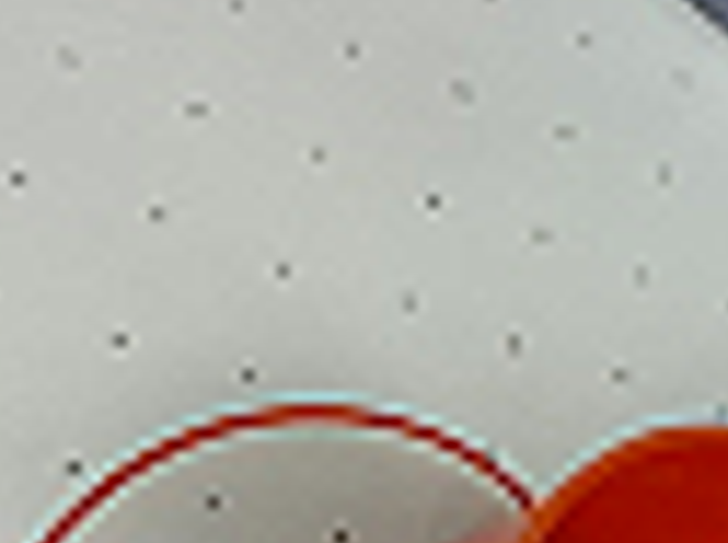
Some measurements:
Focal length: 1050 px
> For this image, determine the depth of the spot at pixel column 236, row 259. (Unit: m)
0.224 metres
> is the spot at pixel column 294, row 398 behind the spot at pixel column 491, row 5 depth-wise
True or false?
false
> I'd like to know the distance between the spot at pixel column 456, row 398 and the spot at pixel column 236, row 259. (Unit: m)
0.054 metres
